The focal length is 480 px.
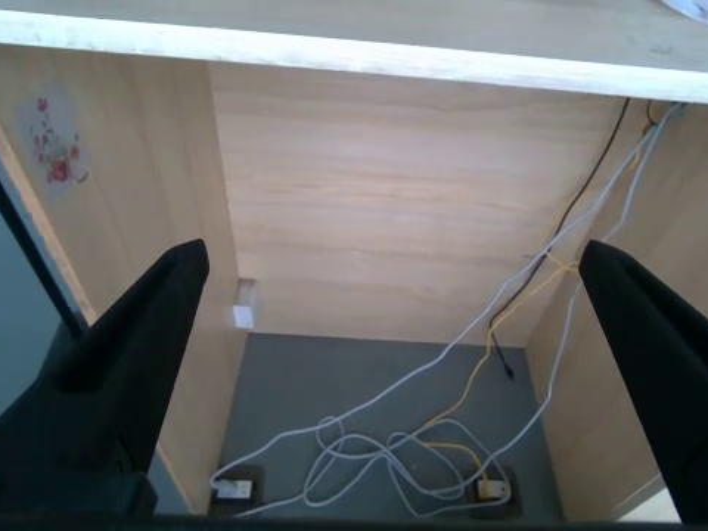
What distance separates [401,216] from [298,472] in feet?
1.90

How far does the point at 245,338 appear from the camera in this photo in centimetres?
122.7

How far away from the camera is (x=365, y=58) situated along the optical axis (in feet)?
0.89

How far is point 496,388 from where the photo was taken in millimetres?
1202

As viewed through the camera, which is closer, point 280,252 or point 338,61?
point 338,61

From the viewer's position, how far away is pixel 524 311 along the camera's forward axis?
118.0cm

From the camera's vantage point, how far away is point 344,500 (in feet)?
3.38

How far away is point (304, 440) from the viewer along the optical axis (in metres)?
1.10

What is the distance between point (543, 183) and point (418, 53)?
0.74 m

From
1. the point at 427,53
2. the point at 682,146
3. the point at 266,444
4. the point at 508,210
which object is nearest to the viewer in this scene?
the point at 427,53

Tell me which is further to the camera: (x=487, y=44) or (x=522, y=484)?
(x=522, y=484)

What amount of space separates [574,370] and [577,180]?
0.39m

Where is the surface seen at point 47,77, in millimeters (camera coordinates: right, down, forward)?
(-231, -142, 389)

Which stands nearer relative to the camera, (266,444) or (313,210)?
(313,210)

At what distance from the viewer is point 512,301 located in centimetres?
115.7

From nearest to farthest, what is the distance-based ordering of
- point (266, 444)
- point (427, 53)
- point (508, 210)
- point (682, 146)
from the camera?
1. point (427, 53)
2. point (682, 146)
3. point (508, 210)
4. point (266, 444)

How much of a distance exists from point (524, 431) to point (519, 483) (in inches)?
4.52

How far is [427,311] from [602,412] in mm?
434

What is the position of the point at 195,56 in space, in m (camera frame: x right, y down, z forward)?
(-0.085, -0.113, 0.276)

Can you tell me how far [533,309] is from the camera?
1.17m

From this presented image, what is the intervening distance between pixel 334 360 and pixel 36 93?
3.109ft

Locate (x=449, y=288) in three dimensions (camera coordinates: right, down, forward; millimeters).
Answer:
(220, 55, 1147)

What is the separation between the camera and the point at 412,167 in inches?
36.11
